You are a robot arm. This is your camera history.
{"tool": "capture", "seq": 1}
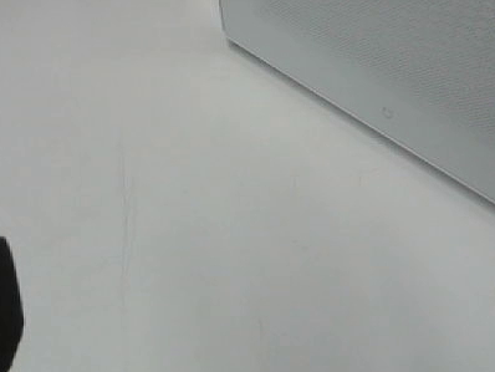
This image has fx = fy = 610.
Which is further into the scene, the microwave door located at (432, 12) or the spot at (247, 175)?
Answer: spot at (247, 175)
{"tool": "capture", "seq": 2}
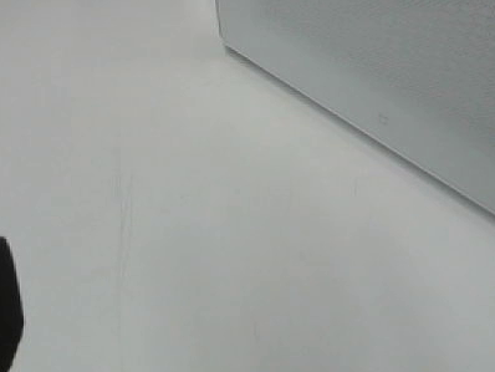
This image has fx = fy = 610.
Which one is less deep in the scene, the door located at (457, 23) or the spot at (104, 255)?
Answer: door located at (457, 23)
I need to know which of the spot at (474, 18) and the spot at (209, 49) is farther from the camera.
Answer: spot at (209, 49)
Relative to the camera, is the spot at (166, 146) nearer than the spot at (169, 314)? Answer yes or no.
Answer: no
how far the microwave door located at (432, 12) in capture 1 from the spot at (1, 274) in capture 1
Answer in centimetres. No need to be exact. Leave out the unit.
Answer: 29
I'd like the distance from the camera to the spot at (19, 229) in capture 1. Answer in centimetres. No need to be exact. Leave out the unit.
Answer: 44
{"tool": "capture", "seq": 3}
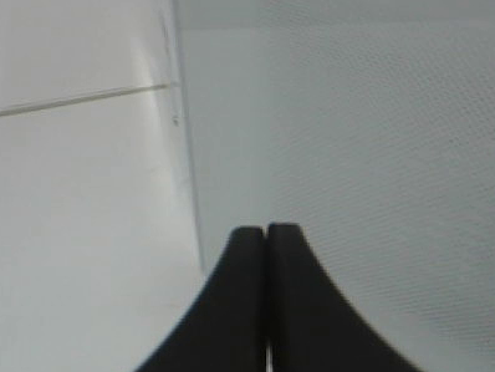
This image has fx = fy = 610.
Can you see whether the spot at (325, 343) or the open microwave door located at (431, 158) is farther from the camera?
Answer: open microwave door located at (431, 158)
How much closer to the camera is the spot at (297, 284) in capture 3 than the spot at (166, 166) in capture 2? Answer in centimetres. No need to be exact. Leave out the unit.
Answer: 37
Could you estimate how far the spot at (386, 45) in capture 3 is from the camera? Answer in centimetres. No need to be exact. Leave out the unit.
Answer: 20
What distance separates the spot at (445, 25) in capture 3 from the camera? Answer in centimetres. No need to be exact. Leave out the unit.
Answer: 18
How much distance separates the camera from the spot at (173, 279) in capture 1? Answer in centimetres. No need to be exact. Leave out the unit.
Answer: 41
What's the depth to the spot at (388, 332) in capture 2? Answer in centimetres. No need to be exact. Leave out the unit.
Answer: 38
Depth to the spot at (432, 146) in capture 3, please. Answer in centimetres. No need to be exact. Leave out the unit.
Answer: 21
